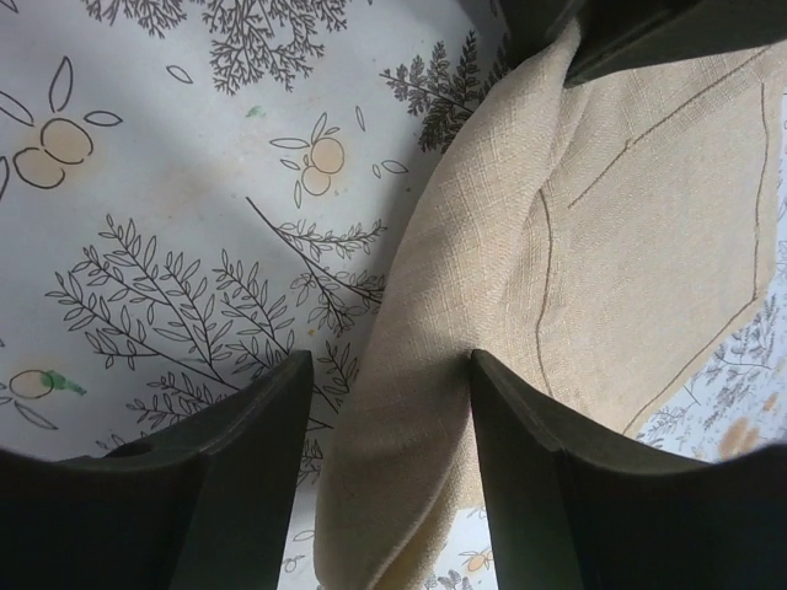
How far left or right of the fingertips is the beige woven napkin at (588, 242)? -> 83 millimeters to the right.
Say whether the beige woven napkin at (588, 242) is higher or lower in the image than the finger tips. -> Higher.
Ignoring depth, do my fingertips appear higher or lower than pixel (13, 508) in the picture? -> Higher.
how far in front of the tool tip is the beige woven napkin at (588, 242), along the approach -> 68 millimeters.
